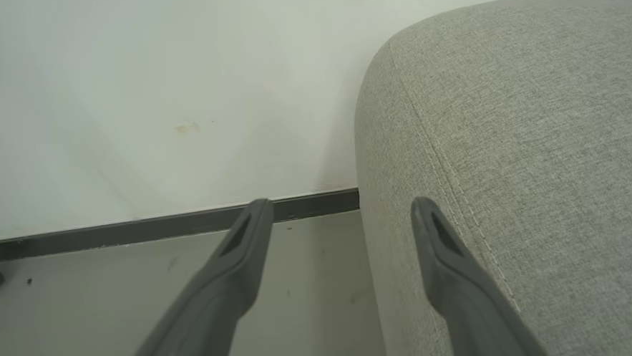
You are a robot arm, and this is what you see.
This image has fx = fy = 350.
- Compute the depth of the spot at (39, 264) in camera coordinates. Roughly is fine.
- Its depth is about 26in.
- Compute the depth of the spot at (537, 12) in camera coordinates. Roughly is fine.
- Its depth is about 10in.
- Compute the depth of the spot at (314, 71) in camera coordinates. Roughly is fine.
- Its depth is about 18in.
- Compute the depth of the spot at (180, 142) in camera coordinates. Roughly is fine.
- Its depth is about 21in.
